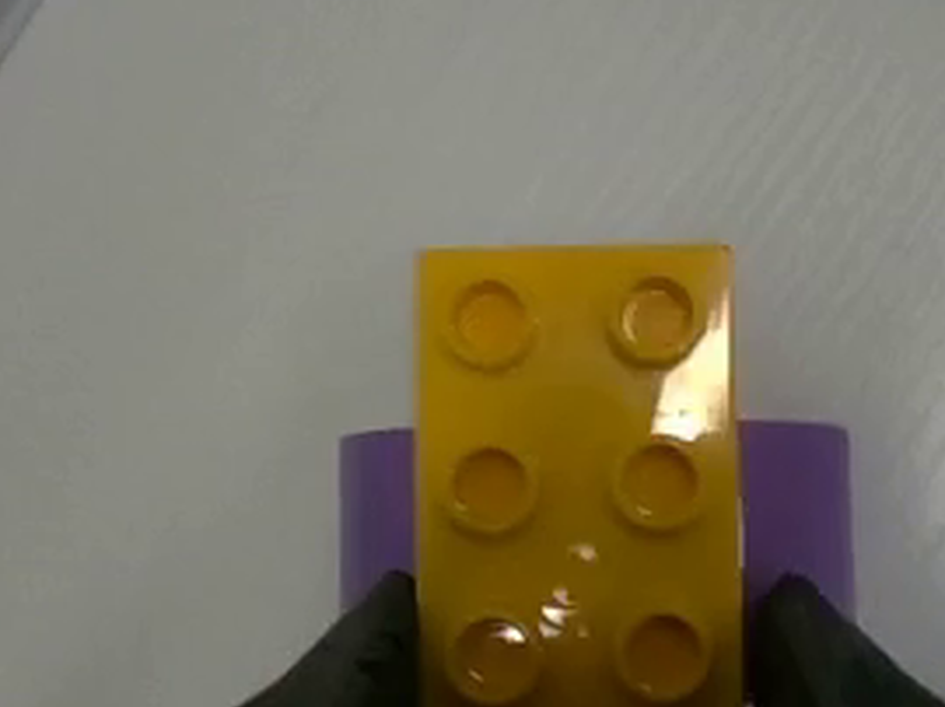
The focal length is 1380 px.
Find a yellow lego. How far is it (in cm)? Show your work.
Pixel: (575, 369)
Opposite edges: (418, 577), (740, 569)
Size in pixels = sqrt((740 - 418)^2 + (577 - 569)^2) = 322 px
Physical size ≈ 3.0 cm
Depth = focal length * physical size / size in pixels = 1380 * 3.0 / 322 = 12.9 cm
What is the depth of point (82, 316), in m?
0.183
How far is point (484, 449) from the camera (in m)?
0.130
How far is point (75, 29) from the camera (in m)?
0.189
